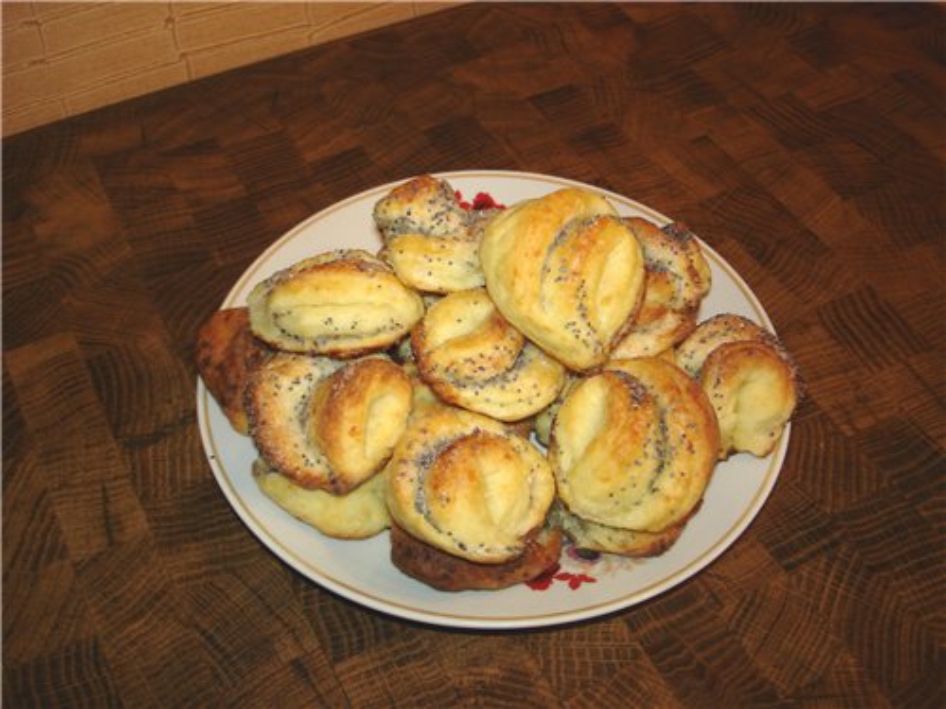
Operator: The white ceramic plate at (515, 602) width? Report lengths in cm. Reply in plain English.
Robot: Edge to edge, the white ceramic plate at (515, 602) spans 23.9 cm.
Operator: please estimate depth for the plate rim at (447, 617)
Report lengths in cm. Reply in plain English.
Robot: Relative to the camera, the plate rim at (447, 617) sits at a depth of 60.5 cm.
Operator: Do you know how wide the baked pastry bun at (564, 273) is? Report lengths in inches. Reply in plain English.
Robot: Side to side, the width of the baked pastry bun at (564, 273) is about 2.5 in.
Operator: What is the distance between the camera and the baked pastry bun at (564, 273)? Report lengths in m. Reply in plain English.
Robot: In this image, the depth of the baked pastry bun at (564, 273) is roughly 0.610 m.
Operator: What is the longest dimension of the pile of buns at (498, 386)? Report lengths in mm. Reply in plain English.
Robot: From one end to the other, the pile of buns at (498, 386) is roughly 249 mm.
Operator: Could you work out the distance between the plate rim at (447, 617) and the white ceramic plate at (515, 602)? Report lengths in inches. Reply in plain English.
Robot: The straight-line distance between the plate rim at (447, 617) and the white ceramic plate at (515, 602) is 1.2 in.
